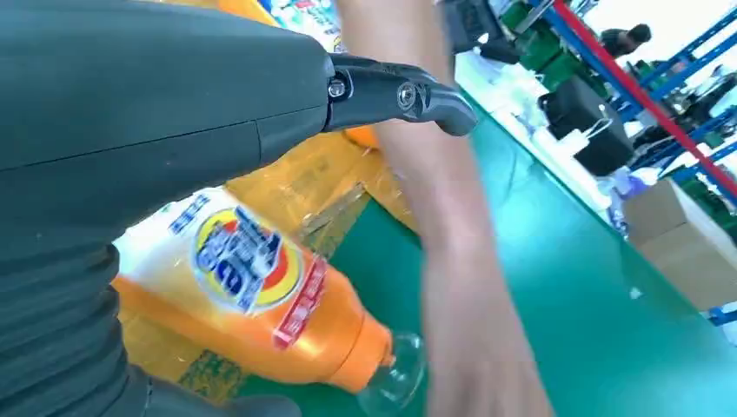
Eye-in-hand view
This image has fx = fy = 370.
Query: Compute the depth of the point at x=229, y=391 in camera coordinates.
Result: Roughly 9.1 inches.
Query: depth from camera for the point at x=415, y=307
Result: Roughly 14.0 inches.
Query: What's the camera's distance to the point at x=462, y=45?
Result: Roughly 28.7 inches.
